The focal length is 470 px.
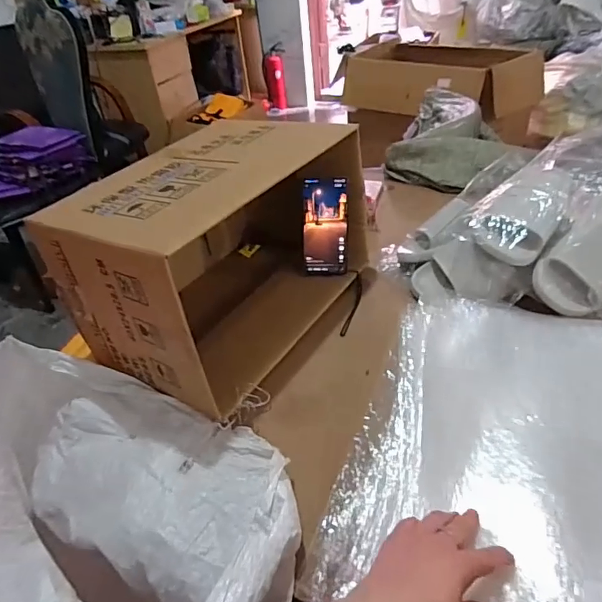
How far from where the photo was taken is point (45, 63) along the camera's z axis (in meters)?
1.816

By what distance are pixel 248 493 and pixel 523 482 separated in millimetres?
290

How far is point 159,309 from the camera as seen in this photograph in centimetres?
51.0

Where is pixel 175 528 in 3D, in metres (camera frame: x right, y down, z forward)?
(-0.133, 0.240, 0.496)

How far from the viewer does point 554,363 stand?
0.598 m

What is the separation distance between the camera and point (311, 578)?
1.468 ft

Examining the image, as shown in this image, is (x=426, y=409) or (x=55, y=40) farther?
(x=55, y=40)

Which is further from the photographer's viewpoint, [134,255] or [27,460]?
[27,460]

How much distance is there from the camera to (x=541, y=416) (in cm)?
54.9

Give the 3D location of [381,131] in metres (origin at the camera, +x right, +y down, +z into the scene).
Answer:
(0.425, -0.895, 2.475)

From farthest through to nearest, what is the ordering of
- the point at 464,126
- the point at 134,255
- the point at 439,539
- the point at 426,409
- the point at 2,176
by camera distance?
the point at 2,176, the point at 464,126, the point at 426,409, the point at 134,255, the point at 439,539

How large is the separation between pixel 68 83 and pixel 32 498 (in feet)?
5.675

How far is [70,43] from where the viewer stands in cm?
178.6

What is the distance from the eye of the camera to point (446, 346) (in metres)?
0.608

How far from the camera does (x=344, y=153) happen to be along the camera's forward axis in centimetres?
73.0

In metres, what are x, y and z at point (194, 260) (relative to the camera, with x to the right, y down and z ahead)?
(-0.195, -0.075, 0.861)

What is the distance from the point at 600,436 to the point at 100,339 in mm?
644

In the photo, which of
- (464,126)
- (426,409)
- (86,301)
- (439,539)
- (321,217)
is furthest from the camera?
(464,126)

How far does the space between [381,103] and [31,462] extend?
7.447 feet

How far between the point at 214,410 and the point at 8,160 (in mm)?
1618

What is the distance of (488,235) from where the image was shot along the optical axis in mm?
696

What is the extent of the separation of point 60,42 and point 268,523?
199.1cm

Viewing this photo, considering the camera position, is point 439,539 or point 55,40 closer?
point 439,539
